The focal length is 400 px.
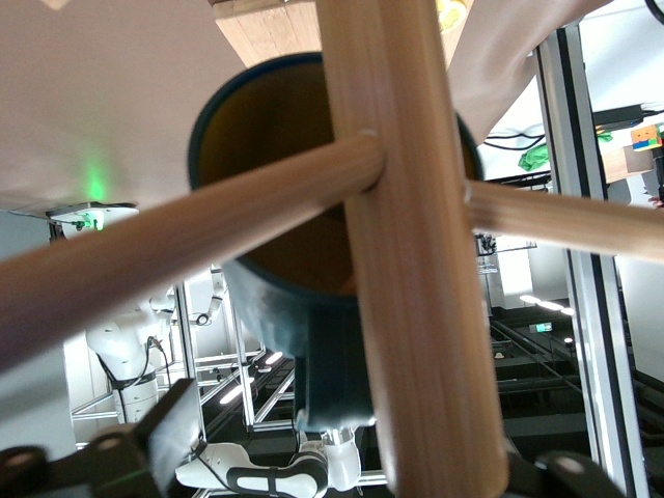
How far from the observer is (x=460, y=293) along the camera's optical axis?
2.84 inches

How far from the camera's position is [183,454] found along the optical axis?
5.46 inches

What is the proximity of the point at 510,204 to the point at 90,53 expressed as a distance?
46.9 cm

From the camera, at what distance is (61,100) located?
48.3 cm

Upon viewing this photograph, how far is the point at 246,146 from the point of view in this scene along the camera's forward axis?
0.428 ft

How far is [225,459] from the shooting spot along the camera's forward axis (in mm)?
1047

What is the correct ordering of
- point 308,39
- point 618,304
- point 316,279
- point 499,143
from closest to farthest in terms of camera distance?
point 316,279
point 308,39
point 618,304
point 499,143

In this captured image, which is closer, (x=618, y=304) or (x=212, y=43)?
(x=212, y=43)

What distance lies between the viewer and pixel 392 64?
0.234ft

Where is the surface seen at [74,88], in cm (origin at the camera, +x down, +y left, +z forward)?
(-19.1, 30.3, 46.3)

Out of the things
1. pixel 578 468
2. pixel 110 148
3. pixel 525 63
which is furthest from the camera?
pixel 110 148

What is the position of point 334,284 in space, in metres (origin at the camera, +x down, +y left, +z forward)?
(0.010, 0.000, 0.125)

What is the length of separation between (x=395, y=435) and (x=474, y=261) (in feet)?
0.119

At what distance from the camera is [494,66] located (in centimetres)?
54.9

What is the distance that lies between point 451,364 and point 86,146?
73.6cm

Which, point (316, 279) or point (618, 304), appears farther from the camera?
point (618, 304)

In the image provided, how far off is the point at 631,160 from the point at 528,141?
0.529 meters

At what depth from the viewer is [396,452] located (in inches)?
3.02

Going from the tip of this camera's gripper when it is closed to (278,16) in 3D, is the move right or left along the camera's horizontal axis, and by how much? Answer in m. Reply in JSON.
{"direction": "left", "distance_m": 0.041}

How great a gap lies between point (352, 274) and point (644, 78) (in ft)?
2.914

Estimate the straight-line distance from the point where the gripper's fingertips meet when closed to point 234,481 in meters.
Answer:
0.989

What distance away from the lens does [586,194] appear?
0.468m

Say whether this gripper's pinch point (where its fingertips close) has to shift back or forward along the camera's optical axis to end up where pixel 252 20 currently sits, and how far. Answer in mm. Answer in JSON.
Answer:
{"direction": "forward", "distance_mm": 198}

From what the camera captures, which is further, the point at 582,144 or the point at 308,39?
the point at 582,144

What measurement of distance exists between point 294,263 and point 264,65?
6.1cm

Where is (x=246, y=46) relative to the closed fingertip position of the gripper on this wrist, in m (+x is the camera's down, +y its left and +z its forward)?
(-0.271, 0.079, 0.238)

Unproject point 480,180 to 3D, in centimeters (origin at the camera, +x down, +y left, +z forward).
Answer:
(-1.9, -3.8, 10.5)
